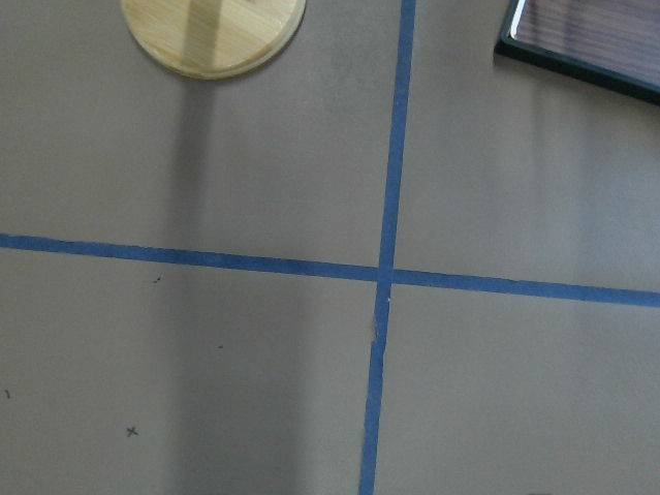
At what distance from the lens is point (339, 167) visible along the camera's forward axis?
0.339m

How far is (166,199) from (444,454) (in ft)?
0.864

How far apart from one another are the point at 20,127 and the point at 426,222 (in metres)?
0.302

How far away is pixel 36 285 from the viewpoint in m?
0.342

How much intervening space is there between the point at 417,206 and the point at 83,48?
269mm

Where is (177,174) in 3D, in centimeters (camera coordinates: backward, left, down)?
(-34.2, 10.9, -5.3)

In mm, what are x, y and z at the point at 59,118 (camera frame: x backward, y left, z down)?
(-347, 197, -94)

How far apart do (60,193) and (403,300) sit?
0.257 metres

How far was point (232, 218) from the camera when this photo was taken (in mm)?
340

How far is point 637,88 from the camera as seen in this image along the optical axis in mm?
329

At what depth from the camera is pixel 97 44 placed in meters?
0.348

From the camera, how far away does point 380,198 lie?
1.105 ft

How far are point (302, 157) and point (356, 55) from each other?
0.274 feet

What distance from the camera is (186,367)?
33.6 centimetres

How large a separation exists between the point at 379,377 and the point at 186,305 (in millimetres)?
145

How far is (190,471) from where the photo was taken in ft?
1.093

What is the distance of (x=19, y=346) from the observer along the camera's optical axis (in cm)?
34.1

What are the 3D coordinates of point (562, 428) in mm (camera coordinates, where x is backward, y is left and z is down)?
(-327, -159, 124)
